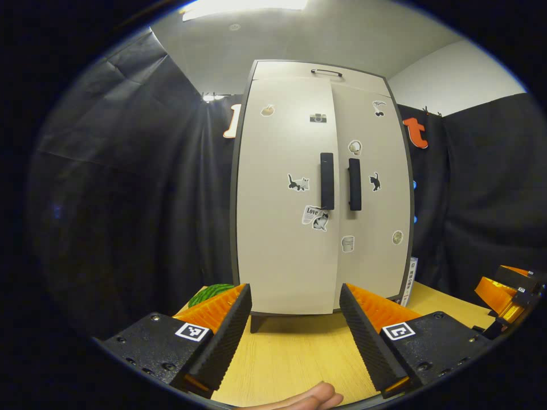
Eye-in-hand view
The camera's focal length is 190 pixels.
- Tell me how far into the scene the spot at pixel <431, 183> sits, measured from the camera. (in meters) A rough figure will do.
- About 0.54m.
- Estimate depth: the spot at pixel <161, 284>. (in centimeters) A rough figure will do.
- About 42cm.
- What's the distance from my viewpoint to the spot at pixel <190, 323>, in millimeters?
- About 69mm.
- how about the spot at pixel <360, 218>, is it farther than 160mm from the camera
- Yes.
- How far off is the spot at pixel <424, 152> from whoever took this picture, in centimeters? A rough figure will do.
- About 53cm.
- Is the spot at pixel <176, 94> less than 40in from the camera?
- Yes.
